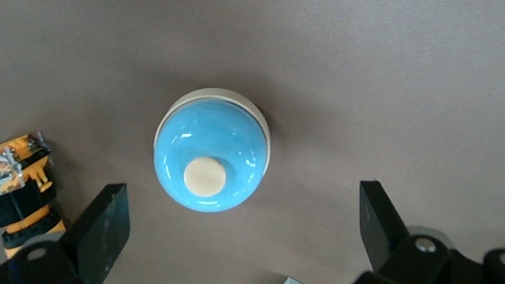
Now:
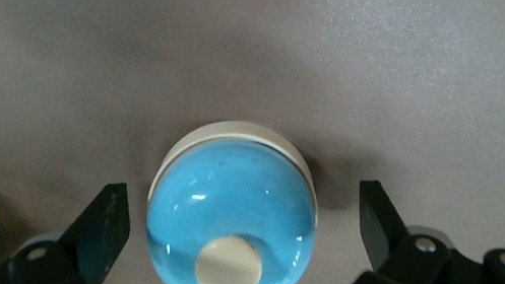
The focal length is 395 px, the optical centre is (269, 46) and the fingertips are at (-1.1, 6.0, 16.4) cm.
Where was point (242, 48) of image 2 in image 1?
[226, 27]
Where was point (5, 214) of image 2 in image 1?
[59, 156]
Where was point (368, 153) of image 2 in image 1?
[317, 104]
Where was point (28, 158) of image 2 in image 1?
[73, 117]
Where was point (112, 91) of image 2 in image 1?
[129, 68]
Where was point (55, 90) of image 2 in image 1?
[89, 68]
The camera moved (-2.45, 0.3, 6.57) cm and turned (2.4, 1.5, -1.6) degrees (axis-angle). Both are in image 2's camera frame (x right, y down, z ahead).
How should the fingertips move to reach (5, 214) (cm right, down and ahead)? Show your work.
Match in image 1: (59, 156)
Lens distortion: small
Corrected for the turn = (59, 156) rotated by (-2.4, -1.5, 1.6) degrees = (39, 170)
Shift in y = 170 - 214 = -44 px
Pixels from centre = 170 - 46 = 124 px
Depth = (focal length * move down - pixels from centre * move ahead) / shift = (395 * 0.3 - 124 * 6.57) / (-44) = (118.5 - 814.68) / (-44) = -696.18 / (-44) = 15.8 cm
Right of the camera ~ -10.7 cm
Down from the camera ~ 6.8 cm
Offset = (right, down, depth) - fingertips = (-10.7, 6.8, 15.8) - (-1.1, 6.0, 16.4) = (-9.6, 0.8, -0.6) cm
Between the fingers? no
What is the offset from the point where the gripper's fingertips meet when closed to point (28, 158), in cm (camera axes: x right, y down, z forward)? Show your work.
Match in image 1: (73, 117)
Lens distortion: small
Corrected for the turn = (73, 117) rotated by (-2.4, -1.5, 1.6) degrees = (56, 130)
Shift in x = 56 - 28 = 28 px
Pixels from centre = 56 - 269 = -213 px
Depth = (focal length * move right - pixels from centre * move ahead) / shift = (395 * (-2.45) - (-213) * 6.57) / 28 = (-967.75 - (-1399.41)) / 28 = 431.66 / 28 = 15.4 cm
Right of the camera ~ -9.5 cm
Down from the camera ~ 4.5 cm
Offset = (right, down, depth) - fingertips = (-9.5, 4.5, 15.4) - (-1.1, 6.0, 16.4) = (-8.4, -1.5, -1.0) cm
Between the fingers? no
